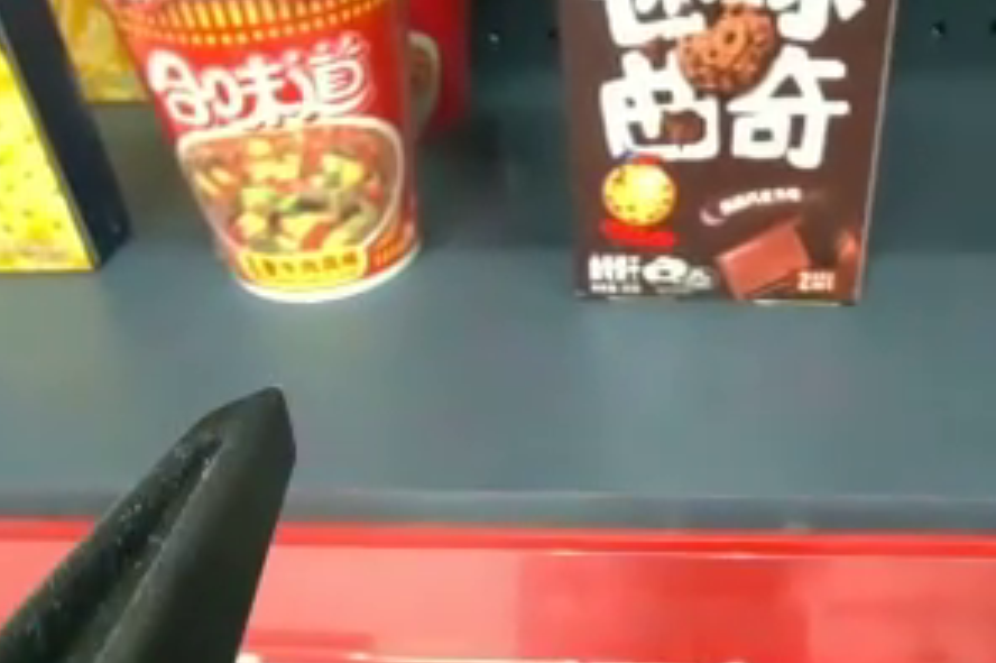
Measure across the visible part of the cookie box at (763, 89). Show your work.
Real span ≈ 8.7 cm
Endpoints: (570, 89), (886, 89)
Span in the image = 886 - 570 = 316 px
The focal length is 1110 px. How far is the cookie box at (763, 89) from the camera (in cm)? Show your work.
Depth = focal length × real span / span in the image = 1110 × 8.7 / 316 = 30.6 cm
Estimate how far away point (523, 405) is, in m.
0.321
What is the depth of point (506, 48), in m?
0.491
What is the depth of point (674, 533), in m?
0.292
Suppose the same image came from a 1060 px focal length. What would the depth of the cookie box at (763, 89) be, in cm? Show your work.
Depth = focal length × real span / span in the image = 1060 × 8.7 / 316 = 29.2 cm
